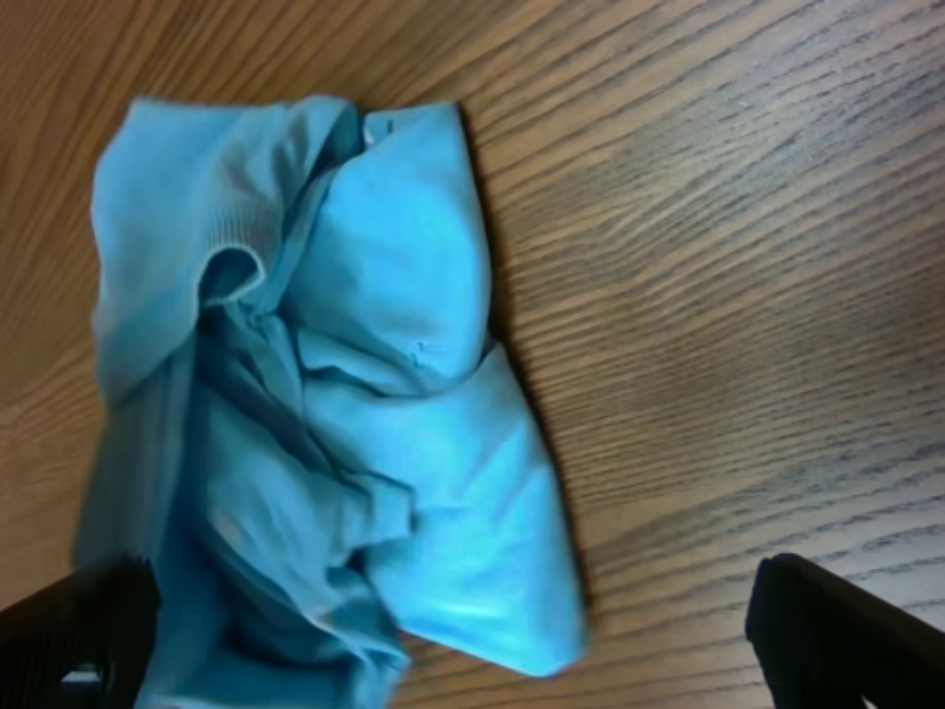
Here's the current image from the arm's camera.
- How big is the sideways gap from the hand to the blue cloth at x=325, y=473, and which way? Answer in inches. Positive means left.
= +1.9
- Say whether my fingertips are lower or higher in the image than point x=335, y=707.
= higher
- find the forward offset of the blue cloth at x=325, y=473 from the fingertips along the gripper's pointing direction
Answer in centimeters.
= 13.0
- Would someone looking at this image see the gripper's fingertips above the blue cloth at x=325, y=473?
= no
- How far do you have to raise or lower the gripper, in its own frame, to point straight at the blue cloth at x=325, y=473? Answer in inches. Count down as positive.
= +2.9
